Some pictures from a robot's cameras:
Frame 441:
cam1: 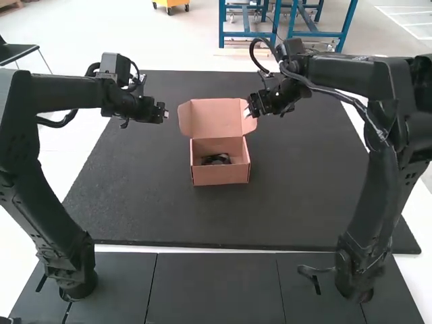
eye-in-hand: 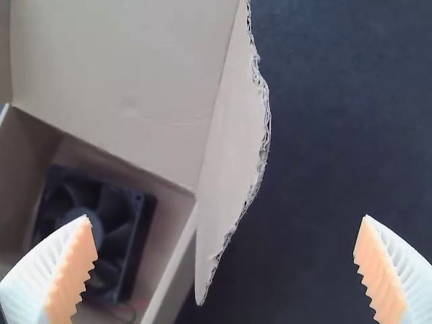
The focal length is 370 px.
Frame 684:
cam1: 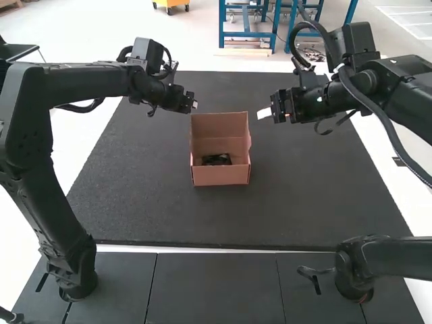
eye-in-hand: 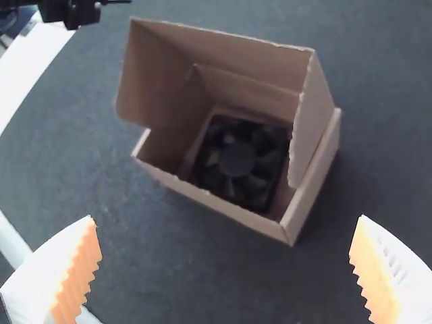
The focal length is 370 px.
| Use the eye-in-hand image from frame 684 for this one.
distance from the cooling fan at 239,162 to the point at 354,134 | 141 mm |
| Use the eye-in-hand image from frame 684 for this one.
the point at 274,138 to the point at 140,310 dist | 252 mm |
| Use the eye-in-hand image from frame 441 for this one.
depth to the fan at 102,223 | 271 mm |
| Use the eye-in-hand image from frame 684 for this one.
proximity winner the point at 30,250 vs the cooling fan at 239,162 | the cooling fan at 239,162 |
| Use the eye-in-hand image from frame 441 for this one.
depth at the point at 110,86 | 193 mm |
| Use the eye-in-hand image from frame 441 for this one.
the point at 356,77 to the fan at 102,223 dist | 244 mm |
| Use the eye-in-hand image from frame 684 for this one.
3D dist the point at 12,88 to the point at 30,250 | 368 mm |
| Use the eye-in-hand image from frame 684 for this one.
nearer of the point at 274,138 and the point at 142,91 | the point at 142,91 |
